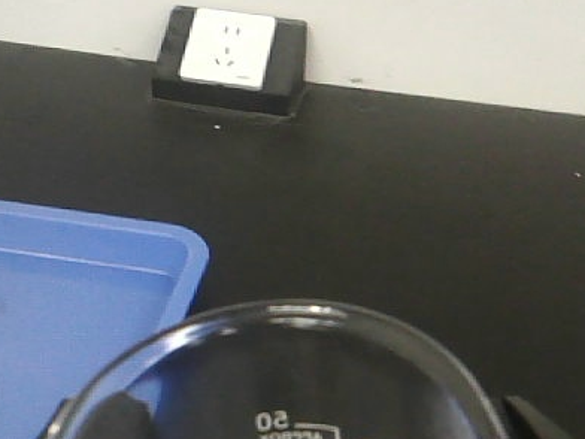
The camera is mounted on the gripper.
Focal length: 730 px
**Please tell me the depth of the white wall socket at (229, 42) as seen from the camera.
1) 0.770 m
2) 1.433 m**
1) 0.770 m

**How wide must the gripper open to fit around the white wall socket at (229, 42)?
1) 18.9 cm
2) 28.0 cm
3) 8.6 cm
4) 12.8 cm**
3) 8.6 cm

